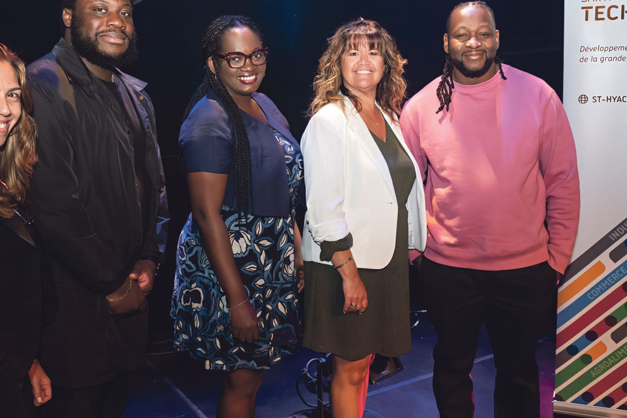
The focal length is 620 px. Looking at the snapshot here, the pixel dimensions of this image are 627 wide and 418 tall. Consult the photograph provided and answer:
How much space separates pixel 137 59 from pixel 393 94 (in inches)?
74.4

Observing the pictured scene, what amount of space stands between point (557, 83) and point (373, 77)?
7.82 ft

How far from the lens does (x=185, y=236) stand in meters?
2.09

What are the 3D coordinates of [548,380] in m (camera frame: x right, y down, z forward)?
(1.31, 0.96, 3.48)

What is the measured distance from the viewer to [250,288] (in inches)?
81.6

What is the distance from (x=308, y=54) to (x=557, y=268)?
2657 millimetres

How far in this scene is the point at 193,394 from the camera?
3.41 meters

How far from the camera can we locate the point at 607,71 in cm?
270

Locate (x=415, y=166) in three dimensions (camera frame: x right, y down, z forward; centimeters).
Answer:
(37, -15, 228)

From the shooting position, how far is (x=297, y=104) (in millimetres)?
4441

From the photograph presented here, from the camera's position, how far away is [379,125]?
2.26m

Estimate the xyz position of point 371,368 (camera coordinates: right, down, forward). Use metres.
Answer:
(0.28, 0.77, 2.99)

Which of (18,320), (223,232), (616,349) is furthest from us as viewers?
(616,349)

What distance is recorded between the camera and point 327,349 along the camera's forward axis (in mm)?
2173

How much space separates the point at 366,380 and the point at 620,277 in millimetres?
1354

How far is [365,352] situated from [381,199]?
0.54m

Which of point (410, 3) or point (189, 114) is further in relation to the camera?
point (410, 3)

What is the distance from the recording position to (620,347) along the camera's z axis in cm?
288

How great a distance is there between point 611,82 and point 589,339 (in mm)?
1186

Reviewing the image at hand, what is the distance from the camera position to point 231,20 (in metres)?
2.09

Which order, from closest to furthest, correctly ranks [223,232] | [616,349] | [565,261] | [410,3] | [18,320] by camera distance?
[18,320], [223,232], [565,261], [616,349], [410,3]

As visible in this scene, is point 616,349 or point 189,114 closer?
point 189,114

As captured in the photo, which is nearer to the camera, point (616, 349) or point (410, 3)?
point (616, 349)
